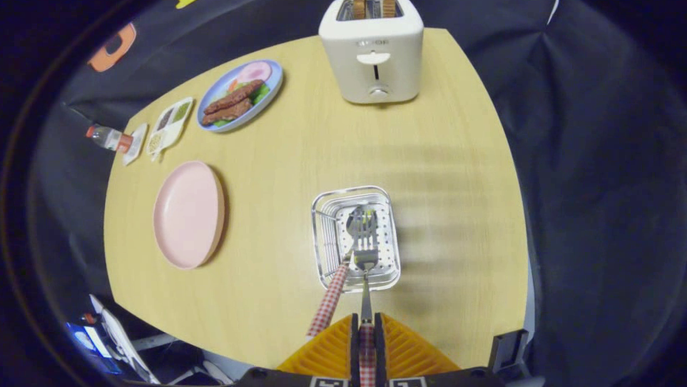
**Range to the wooden table at (454, 191) in meters?**
The distance between the lens and the wooden table at (454, 191) is 0.302 m.

**Do you think the point at (339, 378) or the point at (504, 225) is closer to the camera?**
Comparing the point at (339, 378) with the point at (504, 225), the nearer to the camera is the point at (339, 378).

**I want to know how far the point at (420, 163) is from the camera. Answer in meters.**
The depth of the point at (420, 163) is 0.323 m.

**The point at (405, 115) and the point at (374, 73): which of them is farther from the lens?**
Between the point at (405, 115) and the point at (374, 73), the one lying at greater depth is the point at (405, 115).

**Could you work out the distance between the wooden table at (454, 191) and the point at (374, 73) in meters?**
The wooden table at (454, 191) and the point at (374, 73) are 0.220 m apart.

**If you stretched a string from the point at (405, 115) straight to the point at (504, 225), how long would it be in meters?**
The point at (405, 115) and the point at (504, 225) sit about 0.252 m from each other.

**depth of the point at (466, 354)
Answer in meters.**
Measured from the camera, the point at (466, 354) is 0.222 m away.

